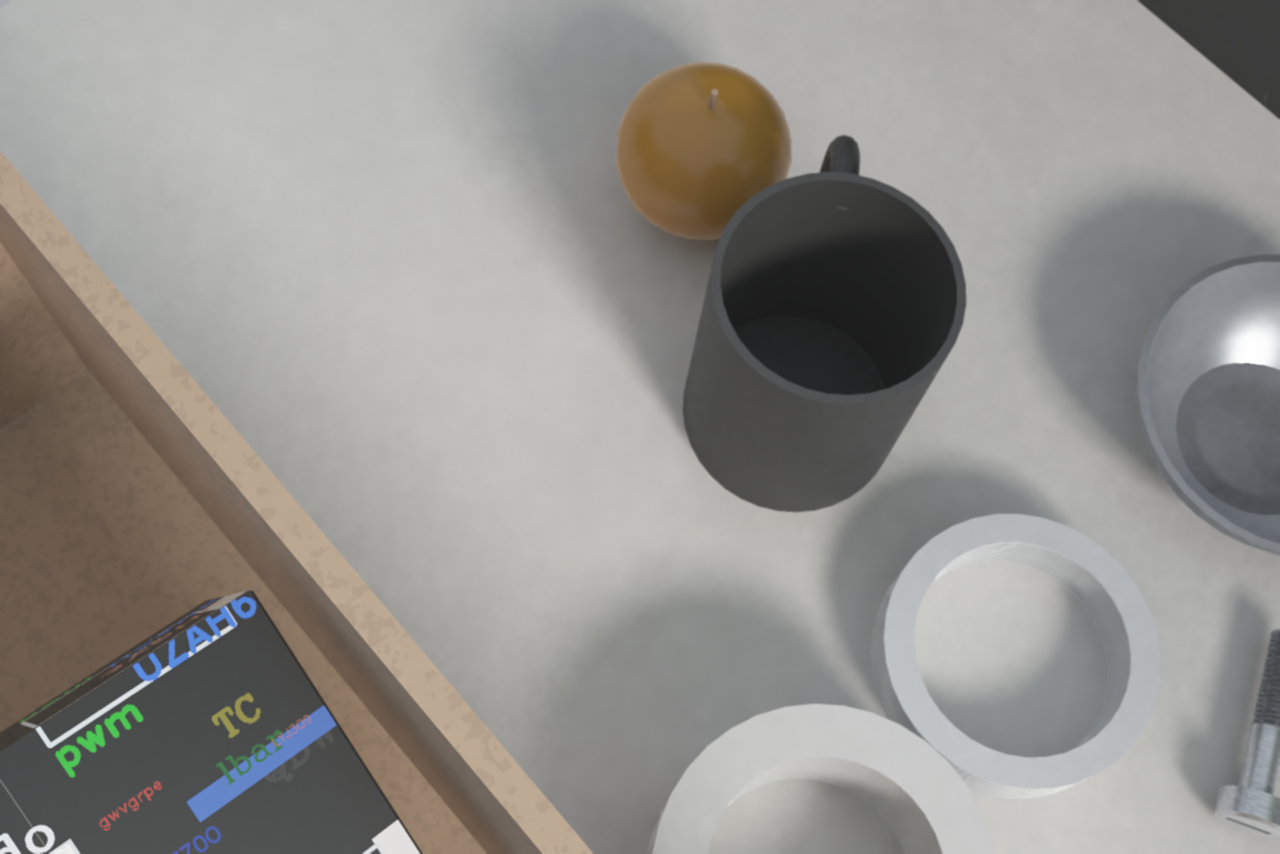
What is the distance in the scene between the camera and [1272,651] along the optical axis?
560mm

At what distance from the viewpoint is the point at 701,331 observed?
0.53 metres

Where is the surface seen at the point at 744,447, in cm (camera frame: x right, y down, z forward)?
(3.6, 0.7, 54.0)

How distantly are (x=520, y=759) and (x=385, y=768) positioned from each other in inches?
1.82

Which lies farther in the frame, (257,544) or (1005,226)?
(1005,226)

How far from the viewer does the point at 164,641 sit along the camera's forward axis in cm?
37.1

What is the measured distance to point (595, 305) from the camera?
609 mm

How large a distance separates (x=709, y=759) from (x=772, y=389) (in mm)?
120

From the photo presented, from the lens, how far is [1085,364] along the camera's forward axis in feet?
2.01

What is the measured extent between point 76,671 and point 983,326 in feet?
1.18

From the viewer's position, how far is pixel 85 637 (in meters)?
0.55

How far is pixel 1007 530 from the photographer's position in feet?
1.84

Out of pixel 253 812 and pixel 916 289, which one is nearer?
pixel 253 812

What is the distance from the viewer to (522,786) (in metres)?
0.33

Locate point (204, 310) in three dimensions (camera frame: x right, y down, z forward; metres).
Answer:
(-0.166, -0.044, 0.599)

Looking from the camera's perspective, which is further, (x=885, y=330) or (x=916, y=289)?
(x=885, y=330)

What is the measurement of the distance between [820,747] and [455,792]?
128 millimetres
